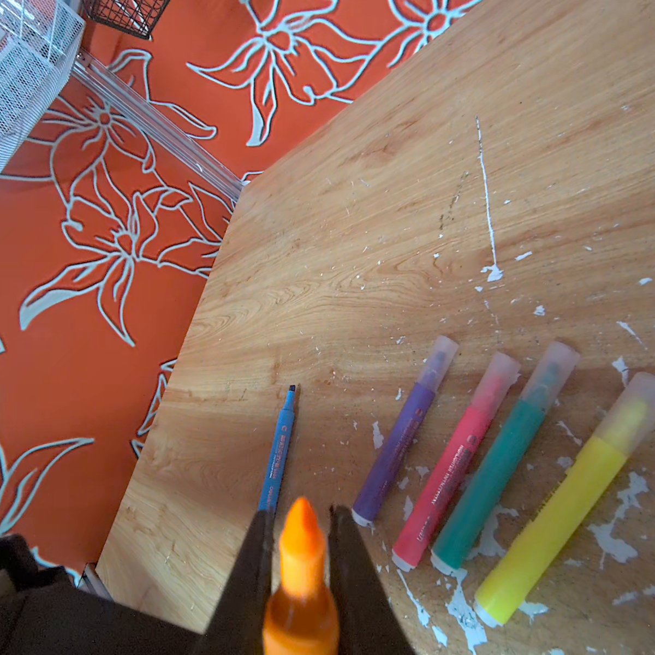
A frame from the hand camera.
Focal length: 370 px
<question>Tell me whether the jaws would still fall short of the yellow pen seen at (647,397) once pushed 0.15 metres along their axis. Write 1 for yes and 0 for no.</question>
<answer>0</answer>
<question>Test item: indicate whether the yellow pen seen at (647,397) is located left or right of the gripper.</question>
<answer>right</answer>
<question>Tell me whether the blue pen seen at (276,465) or the purple pen seen at (421,397) is closer to the end effector's fingertips.</question>
<answer>purple pen</answer>
